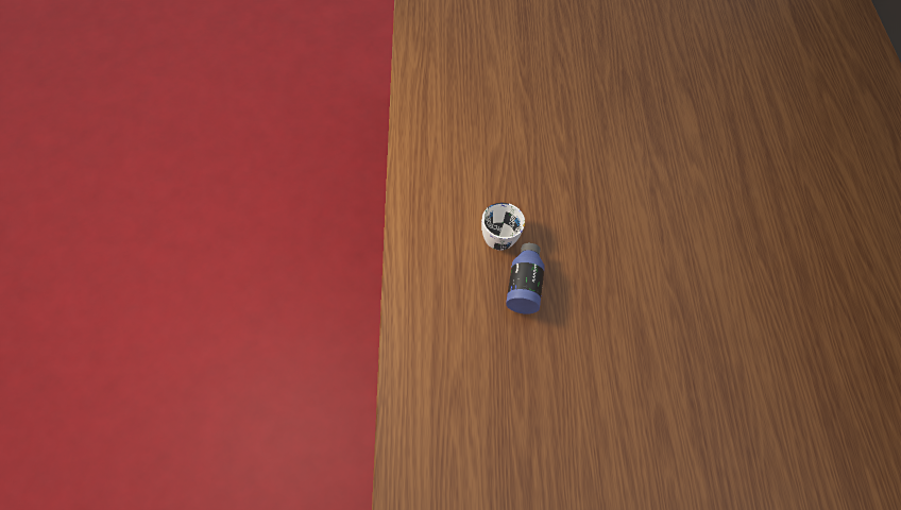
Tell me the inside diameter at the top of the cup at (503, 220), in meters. 0.06
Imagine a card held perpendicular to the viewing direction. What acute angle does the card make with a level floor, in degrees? 30
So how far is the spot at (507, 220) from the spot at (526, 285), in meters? 0.15
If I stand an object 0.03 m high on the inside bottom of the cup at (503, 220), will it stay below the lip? yes
